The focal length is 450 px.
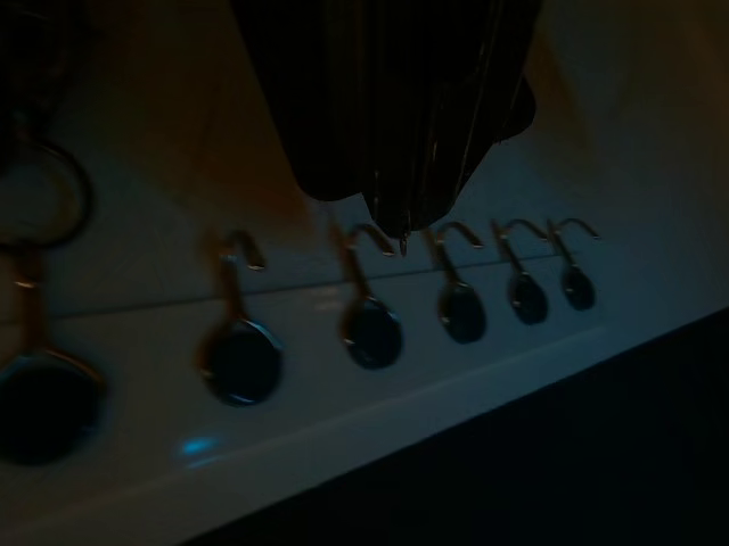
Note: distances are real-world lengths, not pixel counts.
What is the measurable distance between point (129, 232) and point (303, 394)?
59 mm

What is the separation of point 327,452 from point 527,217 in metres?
0.14

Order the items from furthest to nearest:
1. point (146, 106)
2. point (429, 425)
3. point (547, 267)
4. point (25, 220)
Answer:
point (547, 267) → point (429, 425) → point (146, 106) → point (25, 220)

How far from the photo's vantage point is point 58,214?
0.10 metres

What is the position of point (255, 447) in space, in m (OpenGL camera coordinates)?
(-0.027, -0.041, -0.111)

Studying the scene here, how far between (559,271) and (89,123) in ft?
0.59

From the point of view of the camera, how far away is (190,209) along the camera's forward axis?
11.5cm

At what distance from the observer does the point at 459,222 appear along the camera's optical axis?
0.17 metres

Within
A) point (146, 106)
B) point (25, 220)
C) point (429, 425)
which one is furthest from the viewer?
point (429, 425)

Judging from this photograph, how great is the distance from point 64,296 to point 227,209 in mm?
44

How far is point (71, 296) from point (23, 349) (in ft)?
0.04

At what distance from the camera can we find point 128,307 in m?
0.10

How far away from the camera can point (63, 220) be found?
9.8cm

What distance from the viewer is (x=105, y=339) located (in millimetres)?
97

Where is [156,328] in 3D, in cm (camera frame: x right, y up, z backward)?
(-4.8, -1.1, -10.3)

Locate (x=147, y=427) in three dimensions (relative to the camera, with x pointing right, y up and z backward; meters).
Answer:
(-0.048, -0.032, -0.099)

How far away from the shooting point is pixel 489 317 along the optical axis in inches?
6.55

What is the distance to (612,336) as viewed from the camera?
8.44 inches

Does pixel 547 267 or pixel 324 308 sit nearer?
pixel 324 308

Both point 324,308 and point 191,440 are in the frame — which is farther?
point 324,308

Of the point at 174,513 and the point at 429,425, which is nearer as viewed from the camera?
the point at 174,513

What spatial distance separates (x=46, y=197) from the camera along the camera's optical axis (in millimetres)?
97
